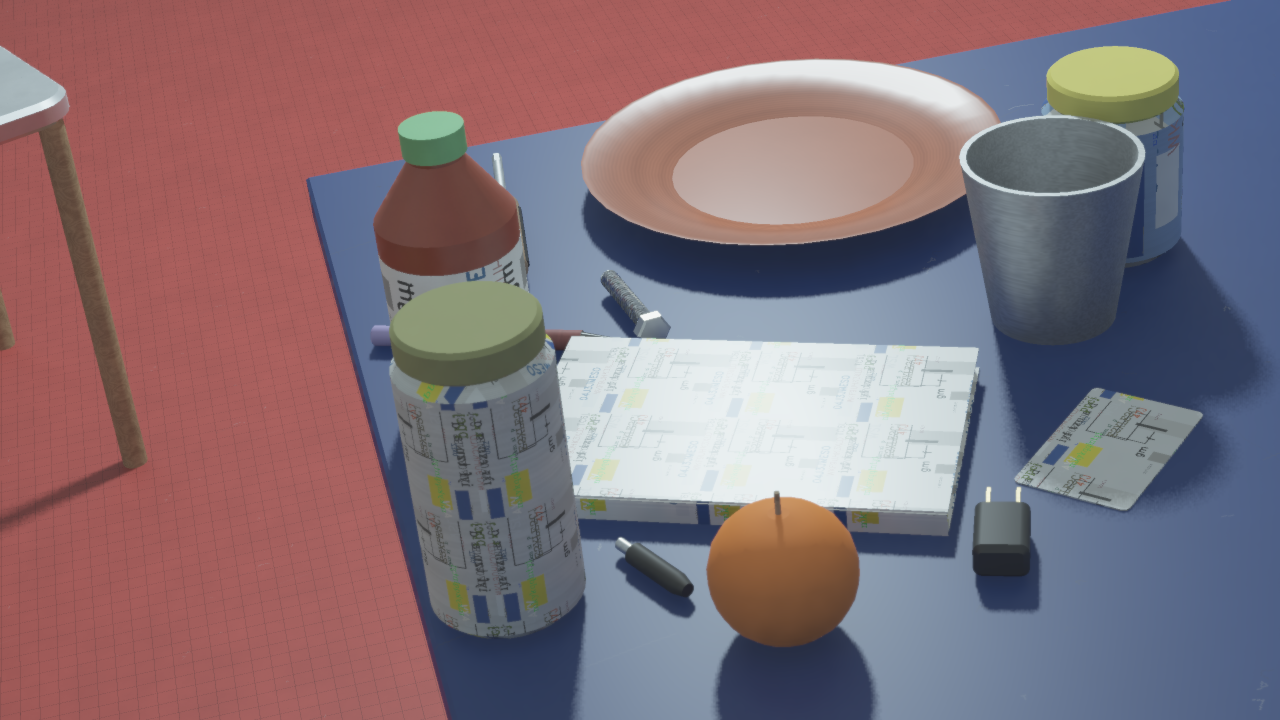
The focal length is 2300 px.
(1) Can you tell how far the plate at column 786, row 151 is from the camera?
Solution: Somewhere near 131.0 centimetres.
(2) From this vantage point, how far off is the surface at column 486, row 304?
Solution: 91.0 centimetres, roughly.
(3) Can you tell how far the book at column 766, row 429 is from the camera?
Solution: Roughly 104.7 centimetres from the viewpoint.
(4) How far away from the viewer does the card at column 1109, row 449 sit?
Solution: 102.5 centimetres from the camera.
(5) Need depth of the surface at column 475, row 443 from the camera.
Solution: I'd estimate 89.5 centimetres.
(6) How far does the surface at column 401, row 87 lie from the point of view of this shot?
Solution: It's roughly 350.0 centimetres from the lens.
(7) Camera-wise, the cup at column 1052, row 236 or the surface at column 697, row 195, which is closer?
Solution: Going with the cup at column 1052, row 236.
(8) Tell me the distance from the camera to the surface at column 785, row 214.
Solution: About 124.4 centimetres from the camera.
